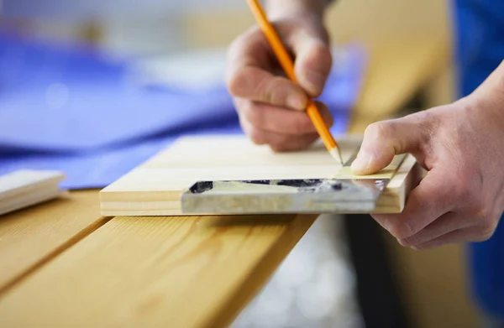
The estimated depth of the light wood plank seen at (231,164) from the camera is 844 millimetres.
